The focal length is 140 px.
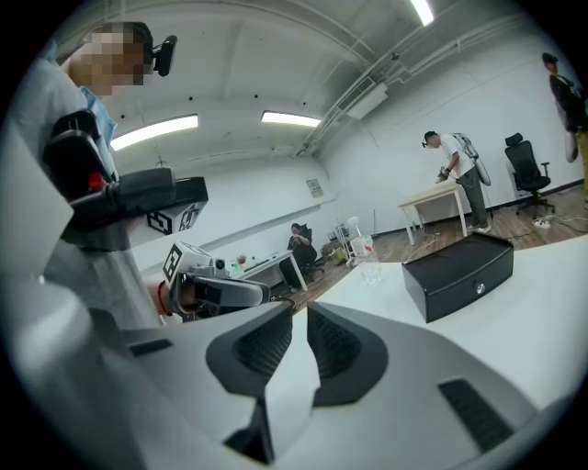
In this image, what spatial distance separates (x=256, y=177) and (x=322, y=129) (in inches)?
80.44

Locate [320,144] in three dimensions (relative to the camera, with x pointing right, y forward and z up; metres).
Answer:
(0.654, 3.781, 2.788)

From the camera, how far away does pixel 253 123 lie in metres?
2.251

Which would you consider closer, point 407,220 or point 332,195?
point 407,220

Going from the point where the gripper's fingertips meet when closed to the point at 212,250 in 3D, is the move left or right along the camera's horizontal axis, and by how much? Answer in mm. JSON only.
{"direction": "left", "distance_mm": 1663}

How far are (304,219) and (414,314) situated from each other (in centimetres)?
341.6

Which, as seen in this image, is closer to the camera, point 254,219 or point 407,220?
point 407,220

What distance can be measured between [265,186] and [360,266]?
314.6 cm

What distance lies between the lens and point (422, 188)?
2.266 metres

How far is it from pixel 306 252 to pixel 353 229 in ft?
7.776

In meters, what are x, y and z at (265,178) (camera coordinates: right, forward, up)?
(-0.794, 3.174, 1.382)

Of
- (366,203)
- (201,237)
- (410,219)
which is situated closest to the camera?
(201,237)

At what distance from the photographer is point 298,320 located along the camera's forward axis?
0.392m

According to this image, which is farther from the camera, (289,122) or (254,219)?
(254,219)

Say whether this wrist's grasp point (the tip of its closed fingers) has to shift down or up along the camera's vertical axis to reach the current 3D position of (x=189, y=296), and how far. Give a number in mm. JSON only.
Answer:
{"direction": "down", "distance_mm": 38}

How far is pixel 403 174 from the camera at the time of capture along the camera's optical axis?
2.484 metres

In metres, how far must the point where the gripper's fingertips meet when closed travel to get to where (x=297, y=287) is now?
2.617

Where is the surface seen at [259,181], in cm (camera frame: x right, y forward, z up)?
(-92.2, 307.7, 127.8)

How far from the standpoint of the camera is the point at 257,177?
306.5 centimetres

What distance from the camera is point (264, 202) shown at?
306.2 centimetres

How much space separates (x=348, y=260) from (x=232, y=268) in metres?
2.322

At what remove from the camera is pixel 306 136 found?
3278 mm

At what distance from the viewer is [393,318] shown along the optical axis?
243mm

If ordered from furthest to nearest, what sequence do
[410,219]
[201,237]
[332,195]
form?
[332,195]
[410,219]
[201,237]

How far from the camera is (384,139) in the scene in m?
2.496

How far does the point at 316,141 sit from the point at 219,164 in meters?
2.536

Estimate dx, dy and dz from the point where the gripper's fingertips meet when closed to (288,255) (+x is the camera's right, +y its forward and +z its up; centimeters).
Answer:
(-15.3, 213.1, -27.6)
